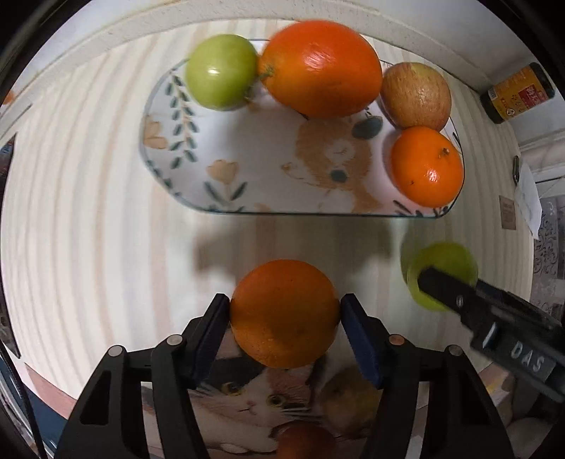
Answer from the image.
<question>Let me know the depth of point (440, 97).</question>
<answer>10.1 cm</answer>
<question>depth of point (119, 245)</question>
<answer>13.3 cm</answer>
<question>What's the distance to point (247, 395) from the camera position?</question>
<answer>14.1 cm</answer>
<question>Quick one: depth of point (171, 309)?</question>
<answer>13.7 cm</answer>
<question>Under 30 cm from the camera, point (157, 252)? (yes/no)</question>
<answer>yes</answer>
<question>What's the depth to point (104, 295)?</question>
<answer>12.9 cm</answer>
